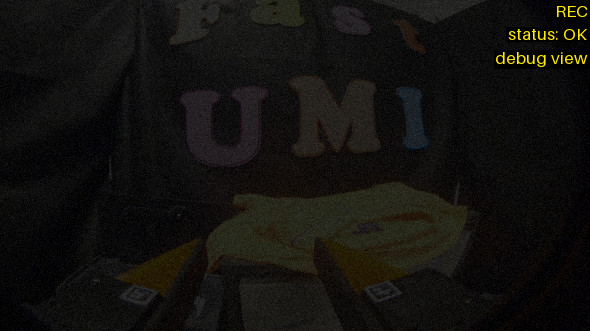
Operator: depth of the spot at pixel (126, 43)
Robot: 49.9 centimetres
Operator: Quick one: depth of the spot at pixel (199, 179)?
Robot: 66.9 centimetres
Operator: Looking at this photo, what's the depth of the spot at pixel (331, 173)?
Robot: 71.5 centimetres
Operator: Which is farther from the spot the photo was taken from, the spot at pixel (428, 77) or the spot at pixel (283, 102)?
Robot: the spot at pixel (428, 77)
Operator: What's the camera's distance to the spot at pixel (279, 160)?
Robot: 69.3 centimetres
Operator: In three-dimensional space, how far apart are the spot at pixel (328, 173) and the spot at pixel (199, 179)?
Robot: 42.7 centimetres
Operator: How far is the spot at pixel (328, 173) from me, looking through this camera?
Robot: 71.3 centimetres
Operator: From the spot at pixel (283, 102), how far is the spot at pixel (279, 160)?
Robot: 21.5 centimetres
